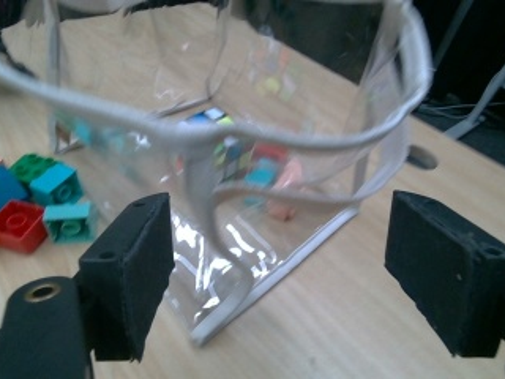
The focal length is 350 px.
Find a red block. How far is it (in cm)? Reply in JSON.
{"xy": [14, 231], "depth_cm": 25.6}
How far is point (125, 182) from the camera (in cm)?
33.1
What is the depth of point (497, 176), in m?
0.428
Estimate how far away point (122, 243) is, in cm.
6.9
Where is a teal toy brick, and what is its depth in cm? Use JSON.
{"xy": [70, 220], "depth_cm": 26.3}
